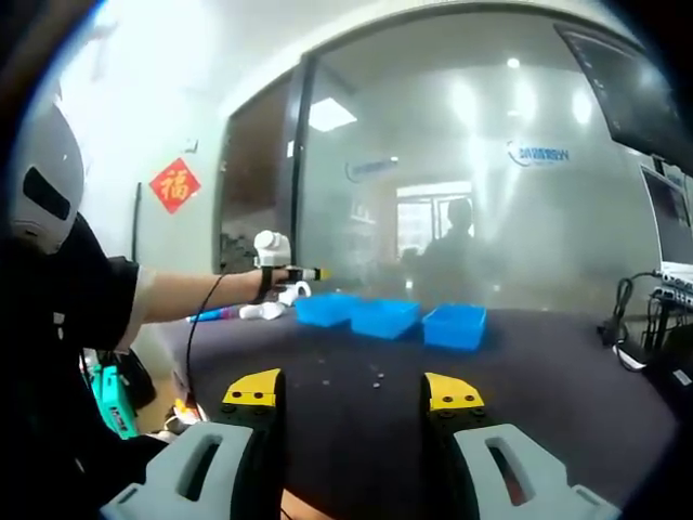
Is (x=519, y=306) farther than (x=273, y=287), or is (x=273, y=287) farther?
(x=519, y=306)

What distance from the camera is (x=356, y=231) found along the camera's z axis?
914mm

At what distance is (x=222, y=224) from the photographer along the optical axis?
1570 millimetres

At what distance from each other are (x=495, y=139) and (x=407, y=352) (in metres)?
0.738

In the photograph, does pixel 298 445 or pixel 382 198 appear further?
pixel 382 198

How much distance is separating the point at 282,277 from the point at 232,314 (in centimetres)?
28.3

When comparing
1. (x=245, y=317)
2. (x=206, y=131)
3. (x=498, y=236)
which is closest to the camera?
(x=245, y=317)

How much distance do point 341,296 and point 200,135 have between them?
1805mm

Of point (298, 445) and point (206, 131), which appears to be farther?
point (206, 131)

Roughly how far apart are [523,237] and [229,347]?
0.845 m

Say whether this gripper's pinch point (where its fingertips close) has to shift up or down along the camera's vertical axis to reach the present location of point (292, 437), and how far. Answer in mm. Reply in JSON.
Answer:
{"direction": "down", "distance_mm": 112}

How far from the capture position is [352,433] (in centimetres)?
18.3

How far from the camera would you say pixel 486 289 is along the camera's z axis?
664mm

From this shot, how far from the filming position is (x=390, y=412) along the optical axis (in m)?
0.217

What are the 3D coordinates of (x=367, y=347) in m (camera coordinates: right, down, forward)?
(0.020, 0.154, 0.419)

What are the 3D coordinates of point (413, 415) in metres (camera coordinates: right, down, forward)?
(0.061, 0.163, 0.208)

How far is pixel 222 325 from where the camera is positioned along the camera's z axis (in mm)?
514

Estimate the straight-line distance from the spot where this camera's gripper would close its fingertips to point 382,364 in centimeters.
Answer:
24.1

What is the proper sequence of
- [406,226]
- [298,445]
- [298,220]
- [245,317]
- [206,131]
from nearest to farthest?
[298,445] < [245,317] < [406,226] < [298,220] < [206,131]

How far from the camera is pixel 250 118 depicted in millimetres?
1367

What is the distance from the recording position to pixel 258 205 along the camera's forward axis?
1297 millimetres

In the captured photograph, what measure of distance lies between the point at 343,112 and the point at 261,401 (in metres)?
1.150

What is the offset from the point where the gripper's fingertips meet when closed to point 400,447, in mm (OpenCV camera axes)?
(28, 111, 31)

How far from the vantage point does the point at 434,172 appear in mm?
727

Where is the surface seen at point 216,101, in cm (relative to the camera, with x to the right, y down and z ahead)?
(-125.2, -146.5, 133.7)

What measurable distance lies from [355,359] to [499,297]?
0.543 m

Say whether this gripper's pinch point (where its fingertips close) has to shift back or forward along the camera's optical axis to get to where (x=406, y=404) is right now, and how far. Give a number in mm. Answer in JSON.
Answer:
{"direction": "forward", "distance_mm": 103}
